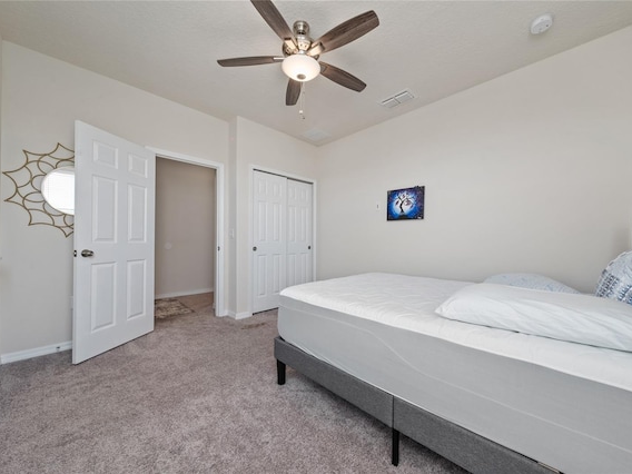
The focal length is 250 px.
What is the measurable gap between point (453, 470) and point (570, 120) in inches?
107

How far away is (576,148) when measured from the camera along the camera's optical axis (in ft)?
6.53

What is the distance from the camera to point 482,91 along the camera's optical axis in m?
2.50

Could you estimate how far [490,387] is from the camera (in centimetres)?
91

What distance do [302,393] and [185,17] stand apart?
2842 mm

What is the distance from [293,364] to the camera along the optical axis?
1.69 meters

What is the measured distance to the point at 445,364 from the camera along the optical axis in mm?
1015

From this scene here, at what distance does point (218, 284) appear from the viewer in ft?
11.6

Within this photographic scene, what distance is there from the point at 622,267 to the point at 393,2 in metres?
2.07

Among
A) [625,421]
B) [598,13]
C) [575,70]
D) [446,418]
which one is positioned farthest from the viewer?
[575,70]

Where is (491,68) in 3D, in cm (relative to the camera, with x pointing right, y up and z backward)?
(167, 160, -229)

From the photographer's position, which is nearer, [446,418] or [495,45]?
[446,418]

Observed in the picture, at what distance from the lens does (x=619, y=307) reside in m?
0.81

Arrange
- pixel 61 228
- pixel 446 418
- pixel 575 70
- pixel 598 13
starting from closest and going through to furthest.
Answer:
1. pixel 446 418
2. pixel 598 13
3. pixel 575 70
4. pixel 61 228

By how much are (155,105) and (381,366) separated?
3562 millimetres

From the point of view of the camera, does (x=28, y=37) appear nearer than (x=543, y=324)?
No

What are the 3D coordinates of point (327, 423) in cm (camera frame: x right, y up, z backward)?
(8, -107, -145)

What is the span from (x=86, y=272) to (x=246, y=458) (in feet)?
7.02

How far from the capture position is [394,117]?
128 inches

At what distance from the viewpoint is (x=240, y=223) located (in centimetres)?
349

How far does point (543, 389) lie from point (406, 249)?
239 centimetres

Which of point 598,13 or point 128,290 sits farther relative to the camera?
point 128,290

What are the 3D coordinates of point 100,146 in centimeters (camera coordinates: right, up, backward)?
(-198, 84, -248)
